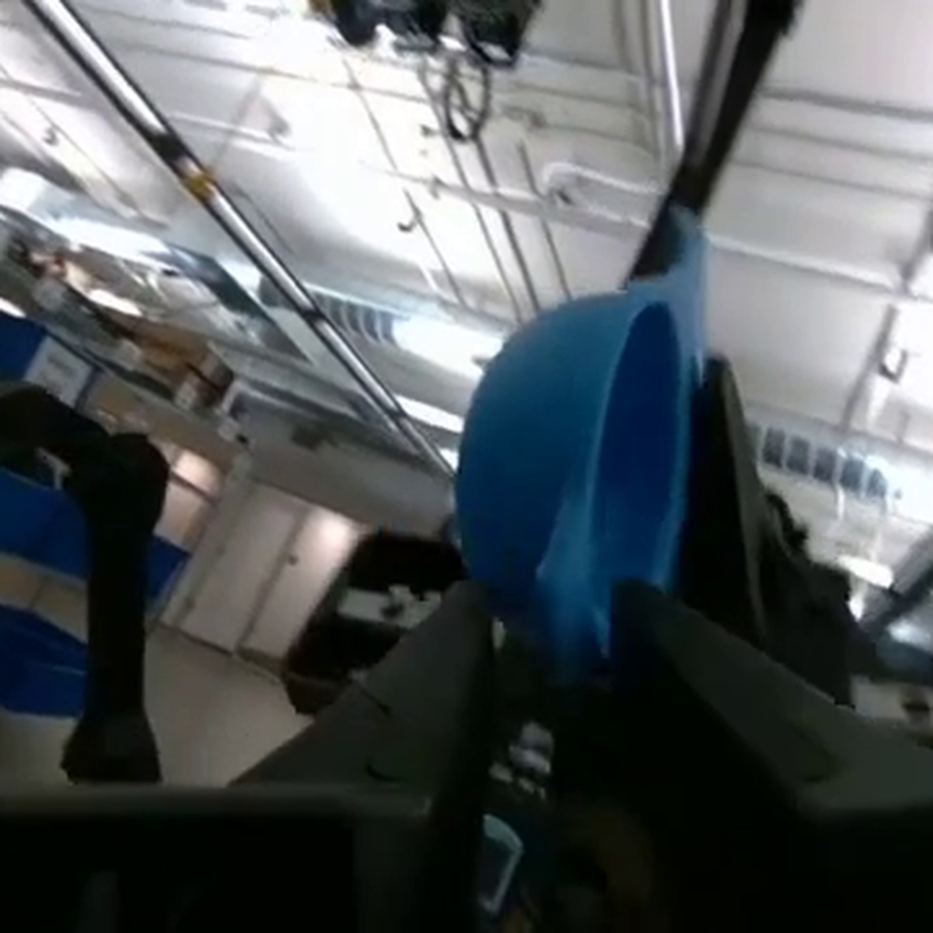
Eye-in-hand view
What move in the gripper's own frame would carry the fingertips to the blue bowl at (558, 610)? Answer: Should be 0.1 centimeters right, 0.5 centimeters up and 0.7 centimeters back.
